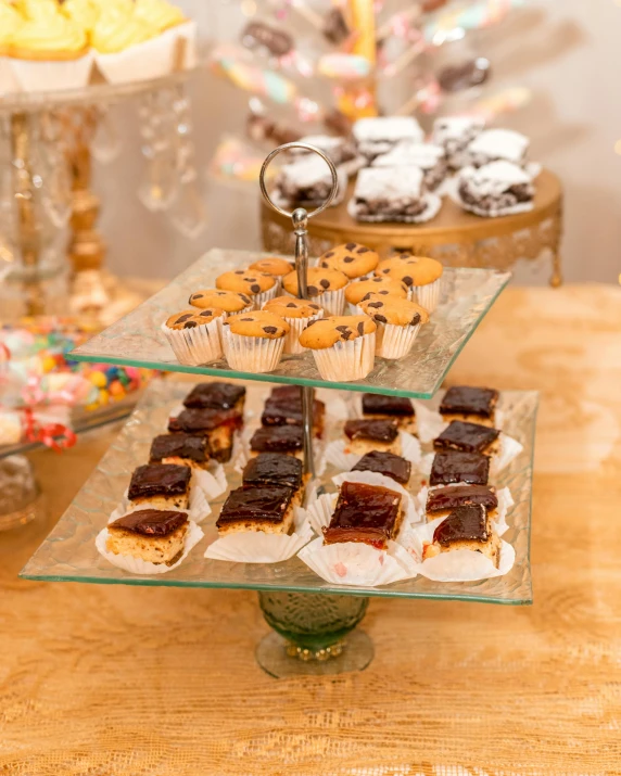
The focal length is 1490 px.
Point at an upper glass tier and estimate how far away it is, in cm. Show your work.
Position in the image: (303, 369)
Edge pixels: (75, 350), (472, 330)
Span in pixels = sqrt((472 - 75)^2 + (350 - 330)^2) = 398 px
Physical span: about 25.4 cm
Distance = focal length * physical span / span in pixels = 1490 * 25.4 / 398 = 95.1 cm
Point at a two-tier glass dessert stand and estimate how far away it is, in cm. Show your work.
Position in the image: (287, 583)
Edge pixels: (74, 500), (530, 440)
Span in pixels = sqrt((530 - 74)^2 + (500 - 440)^2) = 460 px
Physical span: about 30.4 cm
Distance = focal length * physical span / span in pixels = 1490 * 30.4 / 460 = 98.5 cm
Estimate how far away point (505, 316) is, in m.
1.594
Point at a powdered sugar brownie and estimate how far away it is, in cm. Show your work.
Position in the image: (392, 196)
Edge pixels: (354, 193), (441, 201)
Span in pixels = sqrt((441 - 354)^2 + (201 - 193)^2) = 87 px
Physical span: about 7.4 cm
Distance = focal length * physical span / span in pixels = 1490 * 7.4 / 87 = 126.7 cm
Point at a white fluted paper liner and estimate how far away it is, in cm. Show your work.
Position in the image: (357, 562)
Edge pixels: (298, 556), (415, 569)
Span in pixels = sqrt((415 - 298)^2 + (569 - 556)^2) = 118 px
Physical span: about 7.3 cm
Distance = focal length * physical span / span in pixels = 1490 * 7.3 / 118 = 92.2 cm
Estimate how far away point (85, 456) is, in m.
1.324
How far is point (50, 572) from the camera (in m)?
0.929
